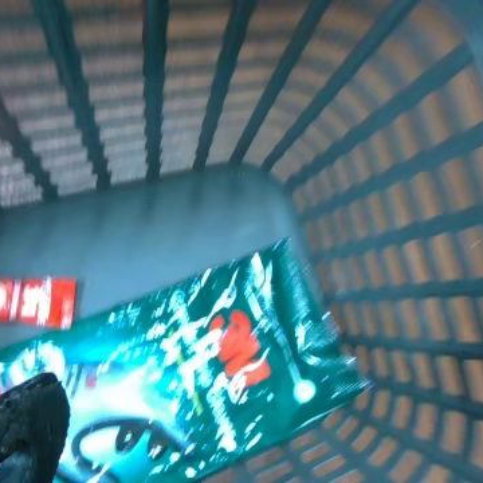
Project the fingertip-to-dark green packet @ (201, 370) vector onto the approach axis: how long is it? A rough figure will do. roughly 18 centimetres
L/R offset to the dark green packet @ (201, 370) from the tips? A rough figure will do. 7 centimetres left
